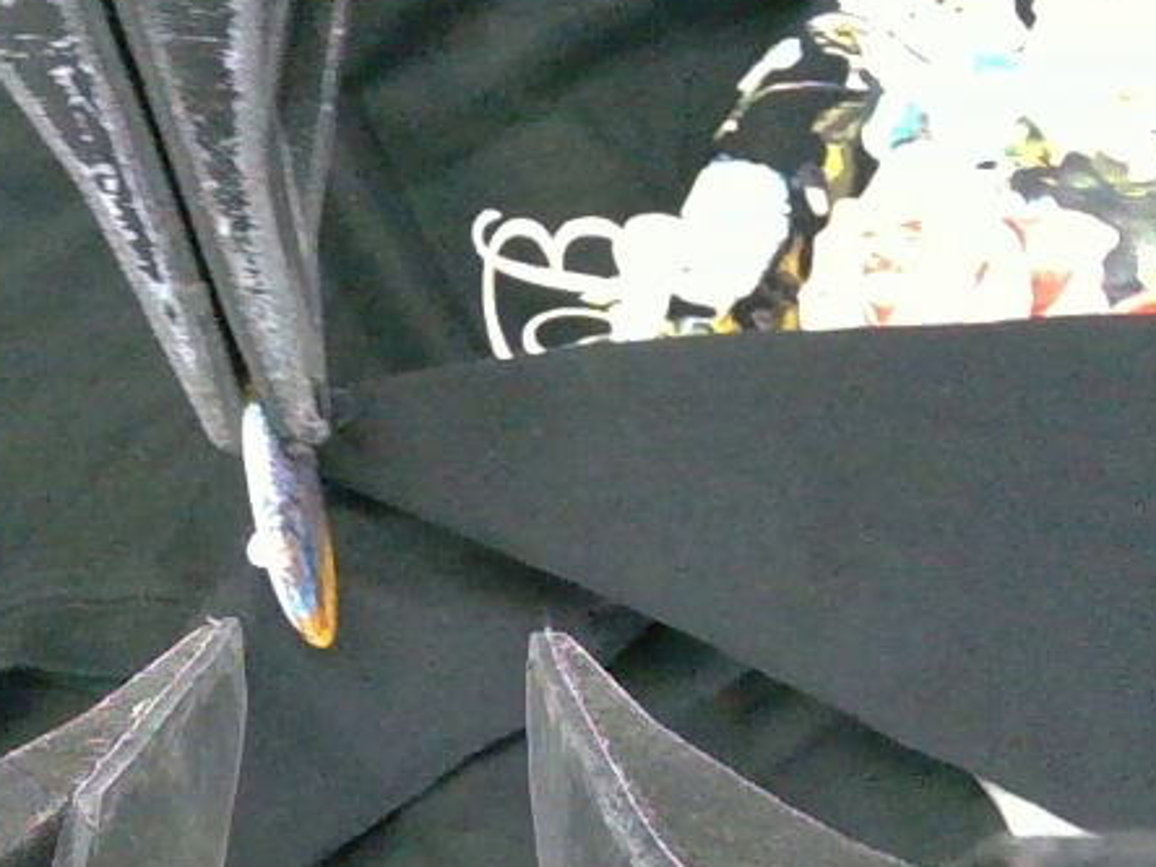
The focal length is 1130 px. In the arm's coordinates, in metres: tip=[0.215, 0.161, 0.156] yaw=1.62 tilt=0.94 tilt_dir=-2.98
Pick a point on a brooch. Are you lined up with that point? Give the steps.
Brooch: at (287, 537)
Where the gripper would land if lowered straight down: (472, 630)
Offset right in the picture ≈ -0.012 m
Offset up in the picture ≈ 0.017 m
Picture right, in the arm's axes = (cos(yaw), sin(yaw)) = (cos(1.62), sin(1.62)) = (-0.049, 0.999)
Picture up, in the arm's axes = (-sin(yaw), cos(yaw)) = (-0.999, -0.049)
Move = offset right * picture right + offset up * picture up = -0.012 * (-0.049, 0.999) + 0.017 * (-0.999, -0.049) = (-0.016, -0.013) m
Goal = tip + move = (0.215, 0.161) + (-0.016, -0.013) = (0.199, 0.148) m
Distance to move = sqrt((-0.016)^2 + (-0.013)^2) = 0.021 m
Lined up (within 0.02 m)? 0.021 >= 0.02, so no
